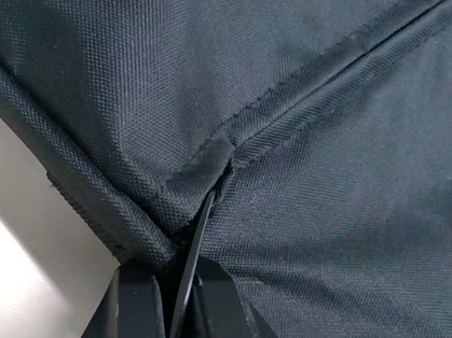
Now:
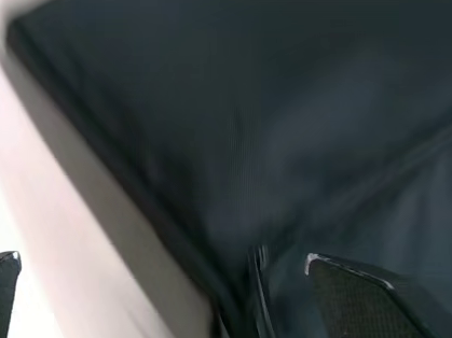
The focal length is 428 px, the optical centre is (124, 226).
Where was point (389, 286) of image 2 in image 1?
on the gripper
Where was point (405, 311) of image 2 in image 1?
on the gripper
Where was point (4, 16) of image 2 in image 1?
out of view
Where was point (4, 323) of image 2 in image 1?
on the gripper
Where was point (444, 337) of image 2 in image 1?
on the gripper
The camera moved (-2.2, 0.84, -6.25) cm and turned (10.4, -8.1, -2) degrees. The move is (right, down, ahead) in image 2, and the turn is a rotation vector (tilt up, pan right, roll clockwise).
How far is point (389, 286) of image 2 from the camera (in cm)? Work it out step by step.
Match in image 1: it moves with the camera, so can't triangulate
Depth ≈ 7.4 cm
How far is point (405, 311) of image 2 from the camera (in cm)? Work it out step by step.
Match in image 1: it moves with the camera, so can't triangulate
Depth ≈ 6.8 cm
